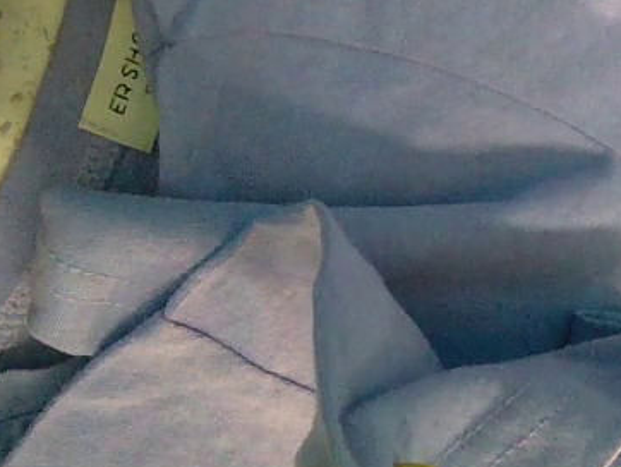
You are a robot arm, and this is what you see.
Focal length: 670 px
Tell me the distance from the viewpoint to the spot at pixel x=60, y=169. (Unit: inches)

6.1 inches

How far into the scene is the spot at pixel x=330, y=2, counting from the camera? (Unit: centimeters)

15.9 centimeters

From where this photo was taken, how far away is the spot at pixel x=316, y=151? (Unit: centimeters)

16.3 centimeters

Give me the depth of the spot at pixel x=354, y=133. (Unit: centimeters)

16.4 centimeters

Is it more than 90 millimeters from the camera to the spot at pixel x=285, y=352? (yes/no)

yes

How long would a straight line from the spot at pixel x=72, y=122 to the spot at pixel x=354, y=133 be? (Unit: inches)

2.5 inches

